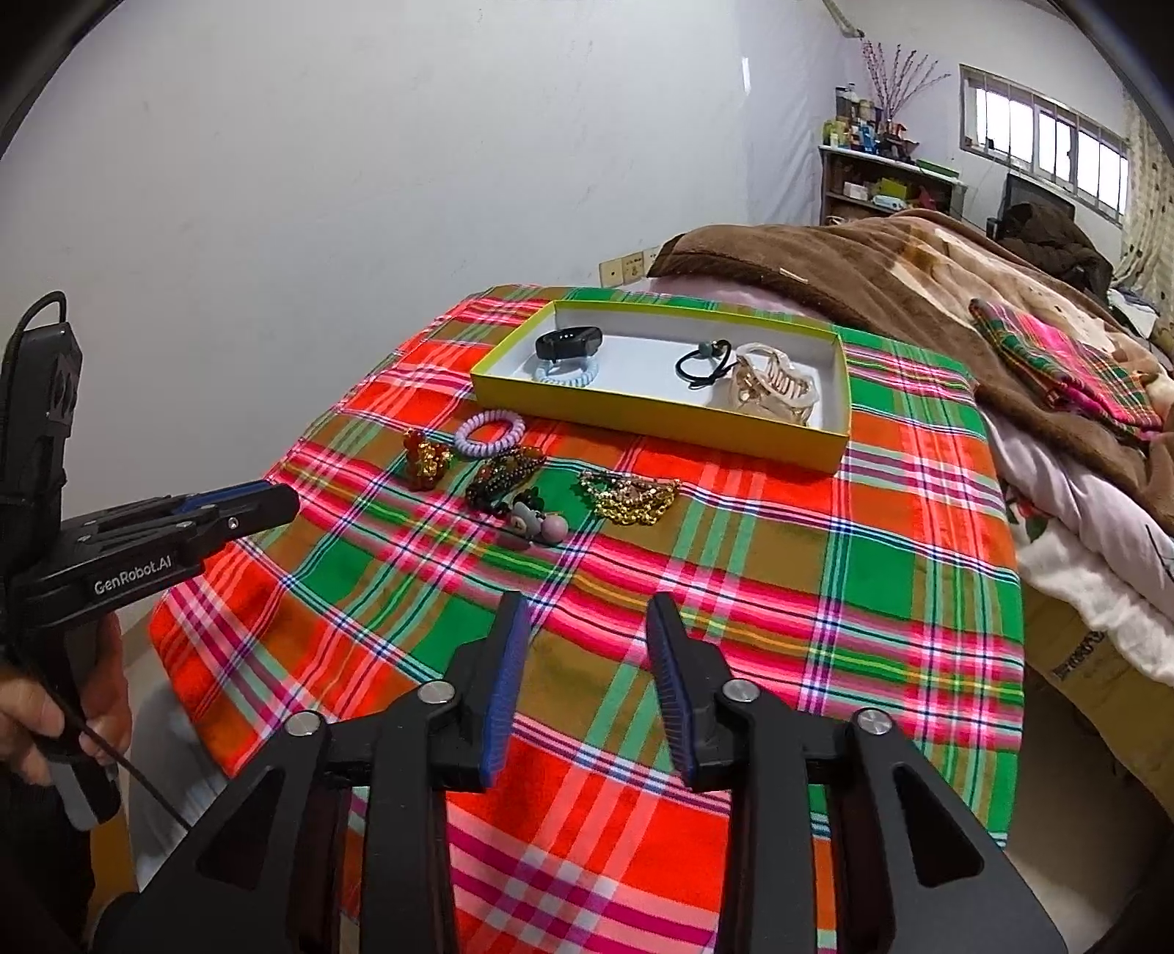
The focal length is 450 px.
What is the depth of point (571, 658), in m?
0.20
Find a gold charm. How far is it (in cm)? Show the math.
Position in the image: (625, 501)
Edge pixels: (586, 495), (671, 505)
Size in the image = sqrt((671 - 586)**2 + (505 - 495)**2) = 86 px
Real size ~ 5.0 cm
Depth = focal length * real size / size in the image = 450 * 5.0 / 86 = 26.2 cm
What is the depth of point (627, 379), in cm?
35.8
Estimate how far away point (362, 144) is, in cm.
62.8
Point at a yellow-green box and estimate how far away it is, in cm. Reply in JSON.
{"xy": [629, 365], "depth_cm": 37.3}
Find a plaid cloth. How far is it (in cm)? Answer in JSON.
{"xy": [870, 584], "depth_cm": 20.3}
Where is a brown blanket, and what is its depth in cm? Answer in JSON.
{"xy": [902, 276], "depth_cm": 52.7}
